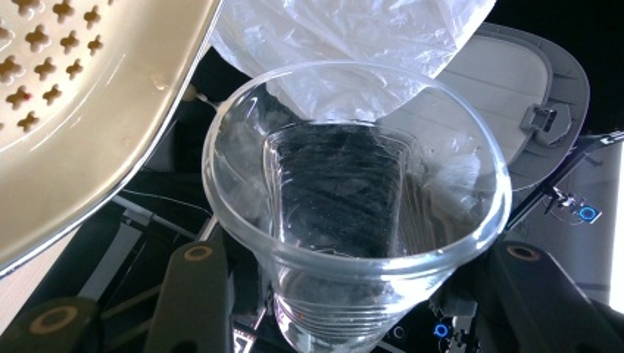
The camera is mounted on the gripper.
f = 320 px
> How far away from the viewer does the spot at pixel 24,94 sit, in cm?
Somewhere near 20.1 centimeters.
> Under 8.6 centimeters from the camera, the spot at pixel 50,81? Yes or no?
No.
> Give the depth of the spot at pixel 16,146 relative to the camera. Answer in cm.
I'd say 20.9 centimeters.
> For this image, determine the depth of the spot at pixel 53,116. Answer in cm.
Roughly 22.9 centimeters.
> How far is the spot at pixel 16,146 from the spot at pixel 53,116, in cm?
About 3.2 centimeters.
